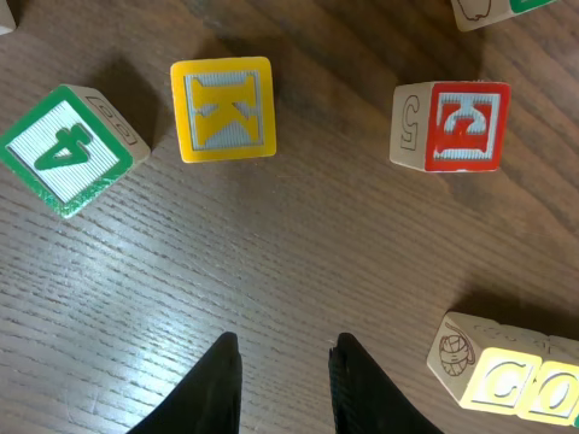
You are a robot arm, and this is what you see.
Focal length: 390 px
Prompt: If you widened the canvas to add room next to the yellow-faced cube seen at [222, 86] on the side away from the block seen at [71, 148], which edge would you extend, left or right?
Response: right

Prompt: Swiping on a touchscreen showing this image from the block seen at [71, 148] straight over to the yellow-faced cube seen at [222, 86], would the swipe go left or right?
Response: right

